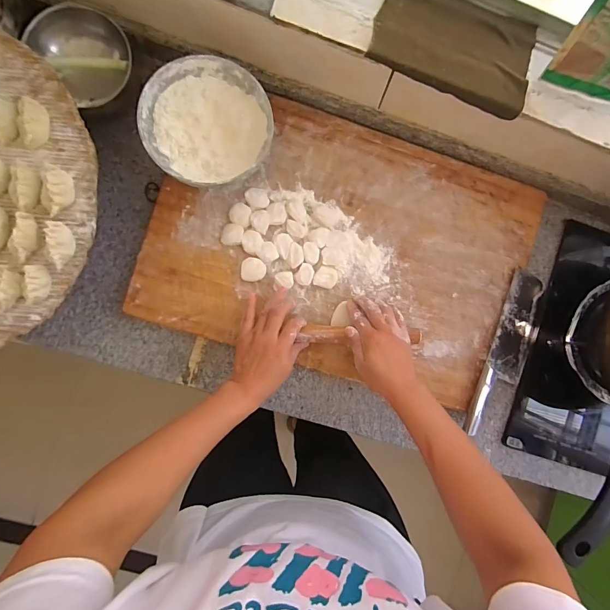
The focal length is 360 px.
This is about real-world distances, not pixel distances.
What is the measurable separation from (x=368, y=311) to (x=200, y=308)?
0.255 m

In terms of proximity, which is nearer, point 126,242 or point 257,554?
point 257,554

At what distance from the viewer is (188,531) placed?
1.597 feet

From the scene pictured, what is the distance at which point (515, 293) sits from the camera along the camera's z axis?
1.792ft

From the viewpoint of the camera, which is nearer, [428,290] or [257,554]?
[257,554]

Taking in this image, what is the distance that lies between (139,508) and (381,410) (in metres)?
0.357

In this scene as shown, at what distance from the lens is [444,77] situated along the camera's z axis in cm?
44.1

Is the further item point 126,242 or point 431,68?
point 126,242

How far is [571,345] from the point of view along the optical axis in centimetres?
55.8

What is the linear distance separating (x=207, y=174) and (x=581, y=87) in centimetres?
51.5

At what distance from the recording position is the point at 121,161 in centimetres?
58.2

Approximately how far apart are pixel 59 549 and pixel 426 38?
66.3 cm

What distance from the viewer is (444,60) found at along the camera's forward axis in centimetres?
44.3

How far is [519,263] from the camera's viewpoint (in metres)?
0.555

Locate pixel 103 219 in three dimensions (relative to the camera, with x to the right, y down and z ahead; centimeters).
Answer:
(-30.7, -13.1, 58.9)

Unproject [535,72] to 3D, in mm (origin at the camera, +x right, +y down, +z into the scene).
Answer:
(299, -301, 438)

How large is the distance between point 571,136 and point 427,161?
19.6cm

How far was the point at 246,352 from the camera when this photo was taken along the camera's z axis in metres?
0.504

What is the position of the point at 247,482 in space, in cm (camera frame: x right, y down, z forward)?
(-11.2, 35.9, 73.2)

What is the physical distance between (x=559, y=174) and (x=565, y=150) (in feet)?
0.231

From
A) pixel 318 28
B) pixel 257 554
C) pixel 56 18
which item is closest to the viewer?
pixel 257 554

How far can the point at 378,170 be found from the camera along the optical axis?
56.3 centimetres

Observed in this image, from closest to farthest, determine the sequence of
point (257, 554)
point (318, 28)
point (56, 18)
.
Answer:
point (257, 554)
point (318, 28)
point (56, 18)
